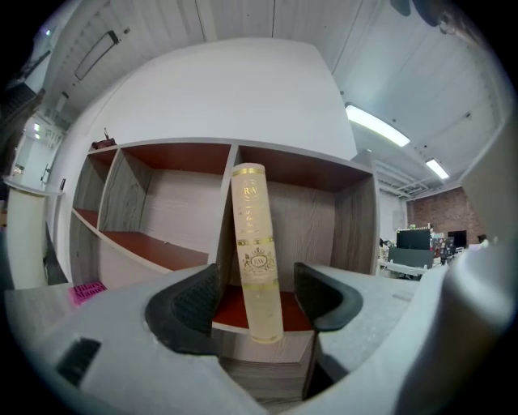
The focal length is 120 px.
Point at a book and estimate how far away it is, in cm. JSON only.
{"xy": [255, 244], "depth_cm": 12.5}
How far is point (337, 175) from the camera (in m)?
0.21
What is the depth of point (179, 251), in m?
0.23
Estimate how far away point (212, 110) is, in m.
0.36
